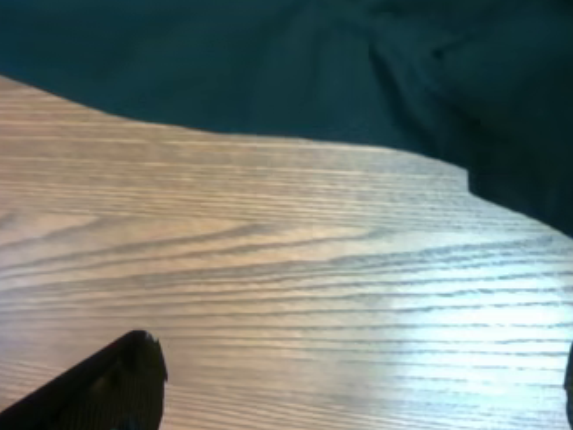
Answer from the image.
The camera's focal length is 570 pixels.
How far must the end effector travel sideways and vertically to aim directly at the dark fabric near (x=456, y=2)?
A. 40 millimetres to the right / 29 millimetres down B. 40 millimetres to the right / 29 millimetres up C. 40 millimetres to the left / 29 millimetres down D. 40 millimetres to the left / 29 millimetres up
B.
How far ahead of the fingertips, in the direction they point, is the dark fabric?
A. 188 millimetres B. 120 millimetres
A.
